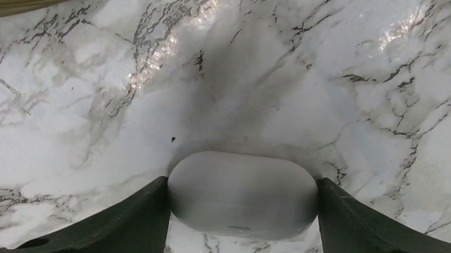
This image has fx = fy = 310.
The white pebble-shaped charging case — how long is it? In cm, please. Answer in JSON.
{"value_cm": 6.4}
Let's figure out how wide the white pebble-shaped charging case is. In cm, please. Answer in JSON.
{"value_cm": 3.5}
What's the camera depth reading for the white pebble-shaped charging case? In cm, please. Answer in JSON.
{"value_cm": 12.9}
